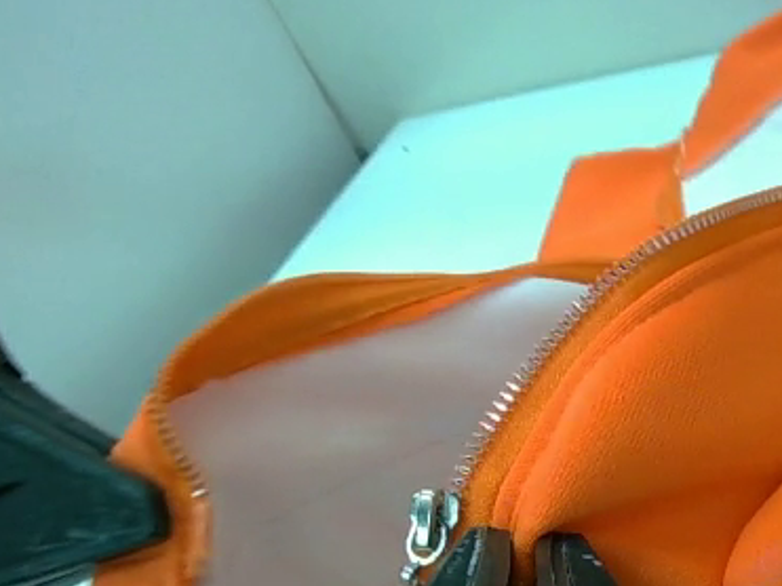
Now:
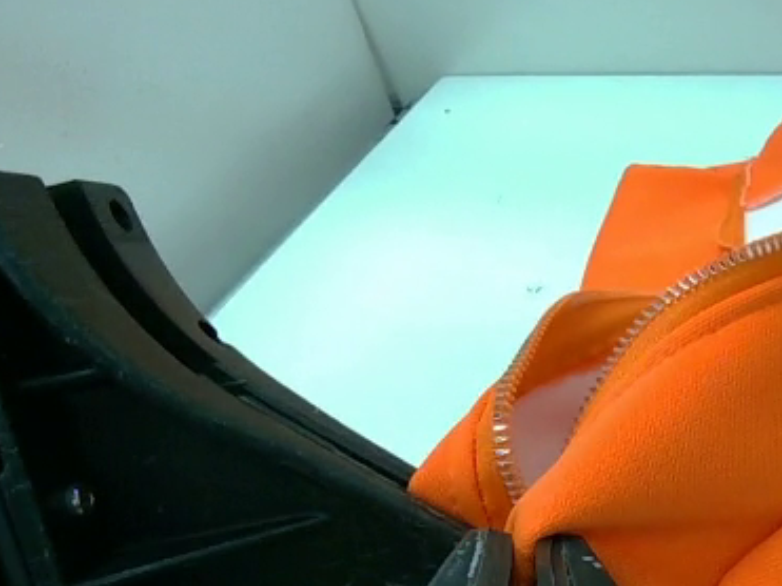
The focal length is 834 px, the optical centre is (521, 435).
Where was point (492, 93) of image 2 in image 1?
[446, 125]
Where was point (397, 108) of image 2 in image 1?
[362, 156]
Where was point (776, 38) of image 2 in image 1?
[707, 13]
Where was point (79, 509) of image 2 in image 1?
out of view
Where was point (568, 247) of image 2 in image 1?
[522, 251]
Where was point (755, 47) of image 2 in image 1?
[689, 26]
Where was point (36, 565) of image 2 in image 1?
out of view
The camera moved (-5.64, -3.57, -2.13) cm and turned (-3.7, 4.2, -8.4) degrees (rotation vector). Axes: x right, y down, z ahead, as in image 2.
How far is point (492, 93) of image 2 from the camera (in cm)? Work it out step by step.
Same point in image 1: (446, 125)
Lens distortion: small
Without the rotation = (446, 125) rotated by (3.7, -4.2, 8.4) degrees = (433, 47)
Shift in x = 433 - 492 = -59 px
Pixels from centre = 433 - 521 = -88 px
Depth = (focal length * move right - pixels from centre * move ahead) / shift = (834 * (-5.64) - (-88) * (-2.13)) / (-59) = (-4703.76 - 187.44) / (-59) = -4891.2 / (-59) = 82.9 cm
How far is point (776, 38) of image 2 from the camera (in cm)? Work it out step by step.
Same point in image 1: (707, 13)
Lens distortion: small
Without the rotation = (707, 13) rotated by (3.7, -4.2, 8.4) degrees = (713, -21)
Shift in x = 713 - 776 = -63 px
Pixels from centre = 713 - 521 = 192 px
Depth = (focal length * move right - pixels from centre * move ahead) / shift = (834 * (-5.64) - 192 * (-2.13)) / (-63) = (-4703.76 - (-408.96)) / (-63) = -4294.8 / (-63) = 68.2 cm
